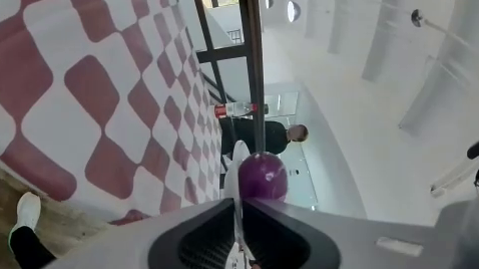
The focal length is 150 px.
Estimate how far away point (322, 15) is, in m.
3.304
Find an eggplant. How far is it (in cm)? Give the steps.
Pixel: (262, 177)
Edge pixels: (238, 176), (287, 176)
Span in pixels = 287 - 238 = 49 px
Actual span: about 3.9 cm
Distance = focal length * actual span / span in pixels = 150 * 3.9 / 49 = 11.9 cm
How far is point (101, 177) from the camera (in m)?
0.167
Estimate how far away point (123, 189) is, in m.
0.204
